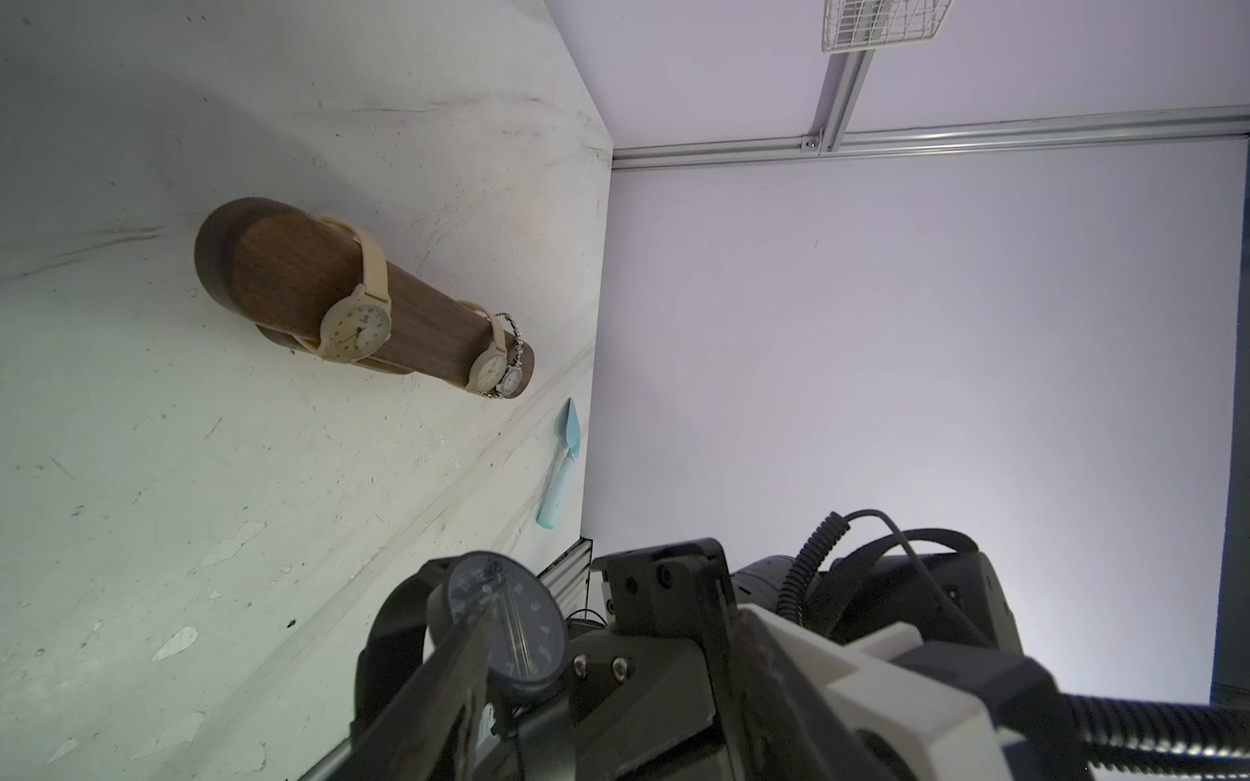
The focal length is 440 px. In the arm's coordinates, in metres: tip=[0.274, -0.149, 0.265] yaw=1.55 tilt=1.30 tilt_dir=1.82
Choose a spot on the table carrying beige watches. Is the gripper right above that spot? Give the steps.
Table carrying beige watches: at (313, 450)
Where the gripper would land: left of the picture
Gap right in the picture ≈ 0.132 m
Gap up in the picture ≈ -0.030 m
Picture right, in the arm's axes = (cos(yaw), sin(yaw)) = (cos(1.55), sin(1.55)) = (0.021, 1.000)
Picture up, in the arm's axes = (-sin(yaw), cos(yaw)) = (-1.000, 0.021)
Move = gap right × picture right + gap up × picture up = 0.132 × (0.021, 1.000) + (-0.030) × (-1.000, 0.021) = (0.033, 0.131) m
New position = tip + move = (0.274, -0.149) + (0.033, 0.131) = (0.307, -0.018) m
Length of the move = √(0.033² + 0.131²) = 0.135 m
Lined up (within 0.02 m)? 0.135 ≥ 0.02, so no
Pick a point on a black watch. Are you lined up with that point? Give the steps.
Black watch: at (508, 622)
Where the gripper would land: left of the picture
Gap right in the picture ≈ 0.010 m
Gap up in the picture ≈ -0.012 m
Picture right, in the arm's axes = (cos(yaw), sin(yaw)) = (cos(1.55), sin(1.55)) = (0.021, 1.000)
Picture up, in the arm's axes = (-sin(yaw), cos(yaw)) = (-1.000, 0.021)
Move = gap right × picture right + gap up × picture up = 0.010 × (0.021, 1.000) + (-0.012) × (-1.000, 0.021) = (0.012, 0.010) m
New position = tip + move = (0.274, -0.149) + (0.012, 0.010) = (0.286, -0.139) m
Length of the move = √(0.012² + 0.010²) = 0.016 m
Lined up (within 0.02 m)? 0.016 < 0.02, so yes
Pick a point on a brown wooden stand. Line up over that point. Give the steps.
Brown wooden stand: at (303, 283)
Where the gripper would land: left of the picture
Gap right in the picture ≈ 0.073 m
Gap up in the picture ≈ 0.072 m
Picture right, in the arm's axes = (cos(yaw), sin(yaw)) = (cos(1.55), sin(1.55)) = (0.021, 1.000)
Picture up, in the arm's axes = (-sin(yaw), cos(yaw)) = (-1.000, 0.021)
Move = gap right × picture right + gap up × picture up = 0.073 × (0.021, 1.000) + 0.072 × (-1.000, 0.021) = (-0.070, 0.075) m
New position = tip + move = (0.274, -0.149) + (-0.070, 0.075) = (0.204, -0.074) m
Length of the move = √((-0.070)² + 0.075²) = 0.103 m
Already lined up (within 0.02 m)? 0.103 ≥ 0.02, so no
